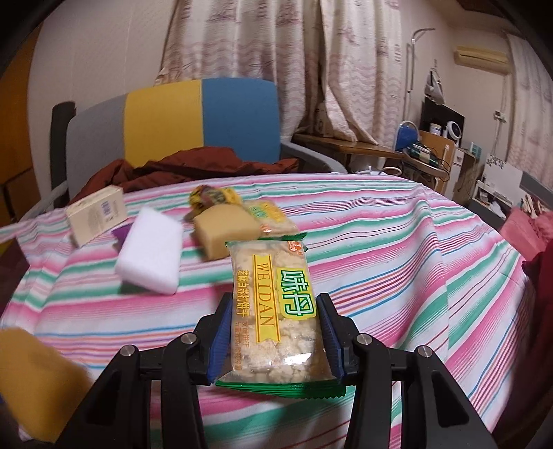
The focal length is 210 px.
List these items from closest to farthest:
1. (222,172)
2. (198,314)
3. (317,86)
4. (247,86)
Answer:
(198,314), (222,172), (247,86), (317,86)

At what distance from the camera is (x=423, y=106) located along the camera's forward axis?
57.00 inches

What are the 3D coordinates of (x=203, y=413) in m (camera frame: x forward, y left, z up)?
(0.087, 0.041, -0.098)

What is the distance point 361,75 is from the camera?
38.48 inches

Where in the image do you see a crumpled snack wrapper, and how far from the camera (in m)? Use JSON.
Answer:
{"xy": [211, 197], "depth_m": 0.249}

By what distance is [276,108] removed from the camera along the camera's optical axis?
89.9 cm

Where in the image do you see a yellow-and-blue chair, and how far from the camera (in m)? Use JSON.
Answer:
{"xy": [200, 117], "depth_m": 0.786}

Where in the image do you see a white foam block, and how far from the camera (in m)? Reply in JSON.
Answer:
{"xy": [150, 252], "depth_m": 0.159}

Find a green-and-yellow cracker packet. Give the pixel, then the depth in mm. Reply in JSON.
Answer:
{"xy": [269, 273], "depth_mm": 124}

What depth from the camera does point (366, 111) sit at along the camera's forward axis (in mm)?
1139

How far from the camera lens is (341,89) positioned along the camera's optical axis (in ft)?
3.17

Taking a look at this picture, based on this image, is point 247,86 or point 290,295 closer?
point 290,295

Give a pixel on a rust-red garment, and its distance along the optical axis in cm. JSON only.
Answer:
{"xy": [193, 162], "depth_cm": 50.6}

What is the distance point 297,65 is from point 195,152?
0.87 meters

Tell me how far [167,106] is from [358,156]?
970 mm

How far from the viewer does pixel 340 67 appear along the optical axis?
89.0cm

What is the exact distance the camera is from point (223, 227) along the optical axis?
20.5 cm

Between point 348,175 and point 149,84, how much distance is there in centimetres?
114.0

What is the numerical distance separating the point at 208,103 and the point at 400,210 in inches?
35.01

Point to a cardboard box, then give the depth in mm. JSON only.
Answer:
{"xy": [96, 214], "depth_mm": 215}

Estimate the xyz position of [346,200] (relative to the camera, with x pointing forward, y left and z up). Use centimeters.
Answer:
(36.2, -12.9, 7.5)

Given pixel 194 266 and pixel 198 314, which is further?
pixel 194 266

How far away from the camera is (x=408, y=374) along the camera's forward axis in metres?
0.06
